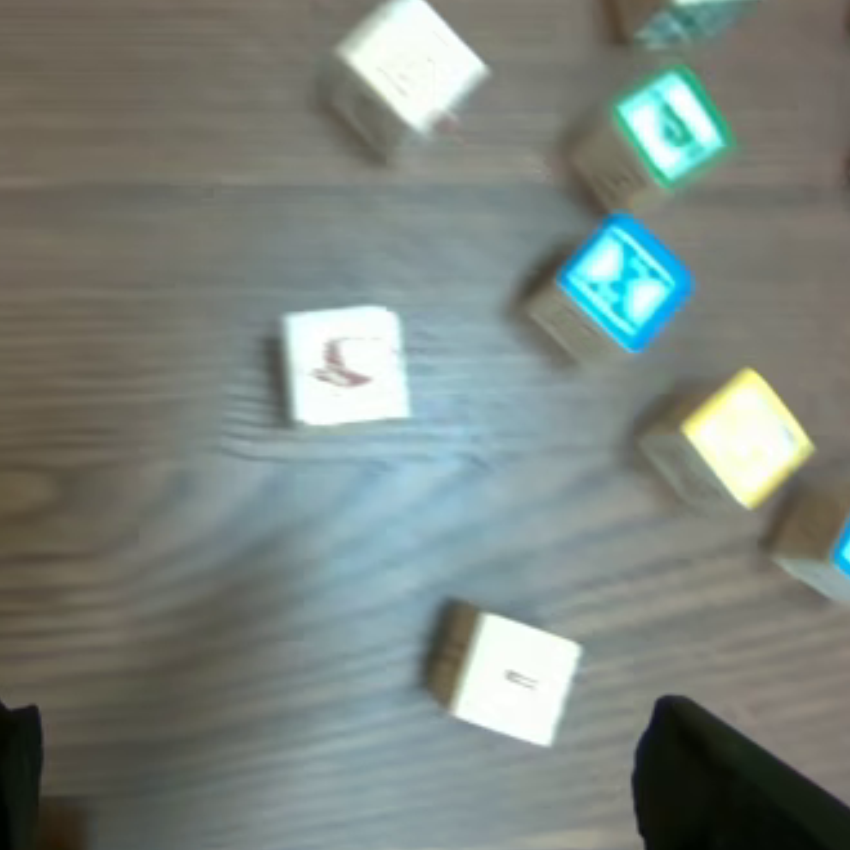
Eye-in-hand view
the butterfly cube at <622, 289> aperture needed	41 millimeters
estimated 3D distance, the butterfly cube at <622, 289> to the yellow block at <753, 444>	60 millimeters
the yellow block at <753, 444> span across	30 millimeters
